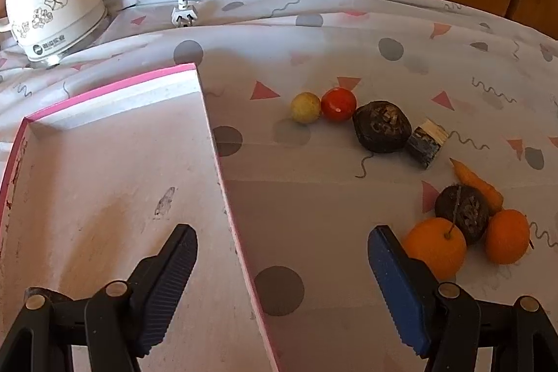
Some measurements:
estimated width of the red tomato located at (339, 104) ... 1.1 inches
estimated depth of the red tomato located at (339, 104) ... 9.3 inches
